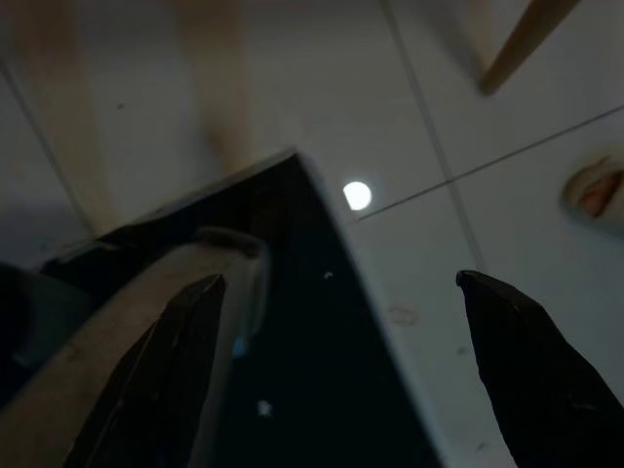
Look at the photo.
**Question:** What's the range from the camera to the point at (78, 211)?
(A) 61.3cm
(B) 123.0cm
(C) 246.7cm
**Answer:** (A) 61.3cm

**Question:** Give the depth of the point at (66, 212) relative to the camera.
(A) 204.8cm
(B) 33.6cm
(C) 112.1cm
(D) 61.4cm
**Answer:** (D) 61.4cm

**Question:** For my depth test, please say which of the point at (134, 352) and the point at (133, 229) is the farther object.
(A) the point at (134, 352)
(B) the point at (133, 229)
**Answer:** (B) the point at (133, 229)

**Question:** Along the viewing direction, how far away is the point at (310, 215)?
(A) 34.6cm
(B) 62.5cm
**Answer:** (B) 62.5cm

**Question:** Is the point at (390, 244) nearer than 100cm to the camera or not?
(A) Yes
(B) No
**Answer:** (A) Yes

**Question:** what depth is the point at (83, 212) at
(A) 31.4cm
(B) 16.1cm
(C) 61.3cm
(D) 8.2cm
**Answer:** (C) 61.3cm

